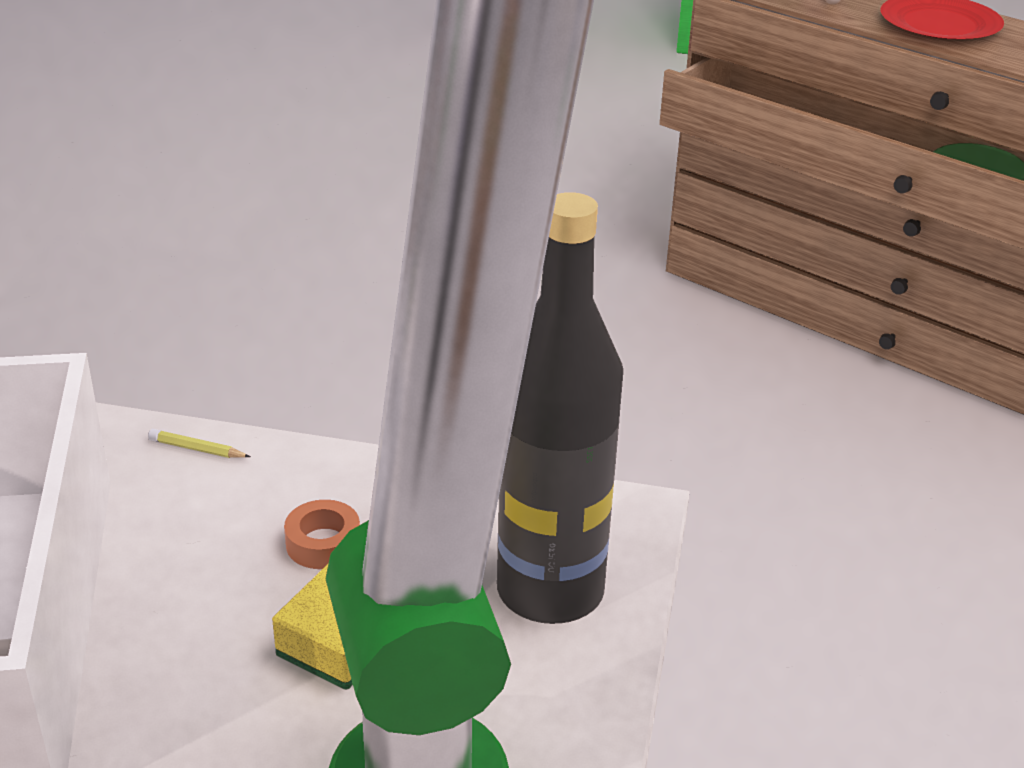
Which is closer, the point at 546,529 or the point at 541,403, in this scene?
the point at 541,403

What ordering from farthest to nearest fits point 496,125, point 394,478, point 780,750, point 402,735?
1. point 780,750
2. point 402,735
3. point 394,478
4. point 496,125

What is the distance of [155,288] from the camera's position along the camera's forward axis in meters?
2.516

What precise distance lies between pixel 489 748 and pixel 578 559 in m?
0.152

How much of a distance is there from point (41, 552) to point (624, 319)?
1725 millimetres

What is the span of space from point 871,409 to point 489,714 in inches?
59.64

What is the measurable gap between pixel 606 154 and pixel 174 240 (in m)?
0.931

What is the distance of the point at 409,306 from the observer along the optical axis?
2.013ft

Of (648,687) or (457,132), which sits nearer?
(457,132)

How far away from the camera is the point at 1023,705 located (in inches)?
69.59

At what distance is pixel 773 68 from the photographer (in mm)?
2255

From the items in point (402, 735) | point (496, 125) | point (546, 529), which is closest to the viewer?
point (496, 125)

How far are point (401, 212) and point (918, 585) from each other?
1.292m

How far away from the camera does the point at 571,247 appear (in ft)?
2.655

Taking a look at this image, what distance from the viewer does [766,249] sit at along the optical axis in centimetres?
242.5

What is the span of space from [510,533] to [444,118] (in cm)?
42.0

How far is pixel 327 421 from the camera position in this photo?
87.00 inches

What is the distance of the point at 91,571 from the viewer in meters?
0.962

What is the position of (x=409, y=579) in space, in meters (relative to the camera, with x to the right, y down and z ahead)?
(-0.050, 0.095, 0.683)

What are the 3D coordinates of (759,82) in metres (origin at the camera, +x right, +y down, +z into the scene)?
(0.430, -0.524, 2.439)

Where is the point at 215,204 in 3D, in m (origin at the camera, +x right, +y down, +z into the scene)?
(-0.586, -0.355, 2.773)

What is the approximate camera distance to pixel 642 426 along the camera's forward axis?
2.219m
